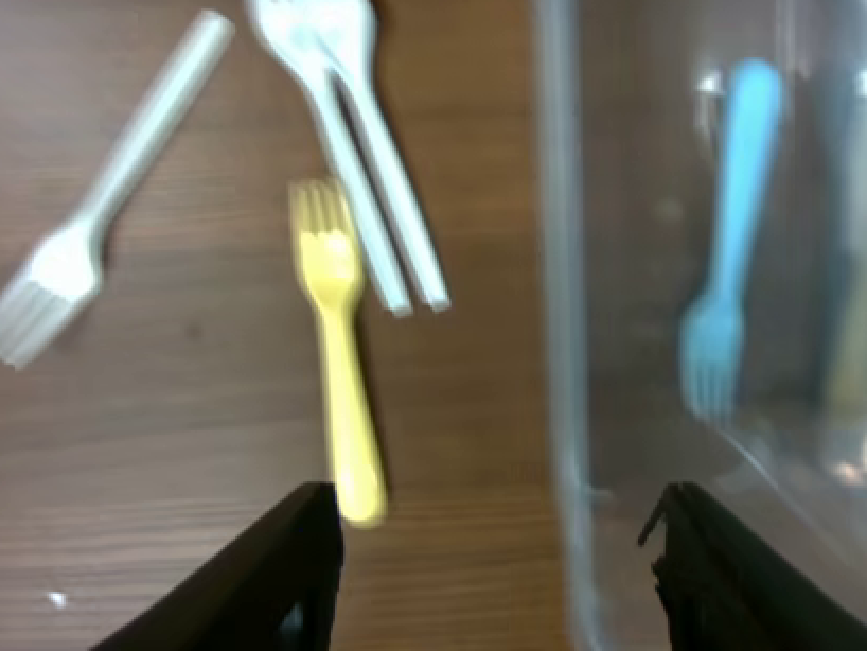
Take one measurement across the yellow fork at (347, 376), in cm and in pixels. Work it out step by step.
Physical size ≈ 16.0 cm
Endpoints: (315, 180), (372, 523)
Apparent size = √((372 - 315)² + (523 - 180)²) = 348 px
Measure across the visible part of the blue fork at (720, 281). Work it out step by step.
Physical size ≈ 16.7 cm
Endpoints: (698, 415), (758, 62)
Apparent size = √((758 - 698)² + (415 - 62)²) = 358 px
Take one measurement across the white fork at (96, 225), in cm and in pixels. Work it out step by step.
Physical size ≈ 17.1 cm
Endpoints: (1, 358), (228, 41)
Apparent size = √((228 - 1)² + (358 - 41)²) = 390 px
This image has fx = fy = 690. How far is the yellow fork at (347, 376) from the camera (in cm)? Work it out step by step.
Distance from the camera = focal length × physical size / apparent size = 690 × 16.0 / 348 = 31.7 cm
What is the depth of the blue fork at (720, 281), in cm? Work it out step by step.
Distance from the camera = focal length × physical size / apparent size = 690 × 16.7 / 358 = 32.2 cm
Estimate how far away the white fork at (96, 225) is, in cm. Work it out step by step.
Distance from the camera = focal length × physical size / apparent size = 690 × 17.1 / 390 = 30.3 cm
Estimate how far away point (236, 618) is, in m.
0.062
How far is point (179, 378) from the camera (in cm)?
30.7
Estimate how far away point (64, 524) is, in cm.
31.4
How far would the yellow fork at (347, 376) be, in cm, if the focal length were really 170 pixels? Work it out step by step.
Distance from the camera = focal length × physical size / apparent size = 170 × 16.0 / 348 = 7.8 cm
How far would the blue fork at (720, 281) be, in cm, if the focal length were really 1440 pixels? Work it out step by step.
Distance from the camera = focal length × physical size / apparent size = 1440 × 16.7 / 358 = 67.2 cm
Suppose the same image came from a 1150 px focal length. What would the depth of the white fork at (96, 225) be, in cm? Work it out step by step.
Distance from the camera = focal length × physical size / apparent size = 1150 × 17.1 / 390 = 50.4 cm
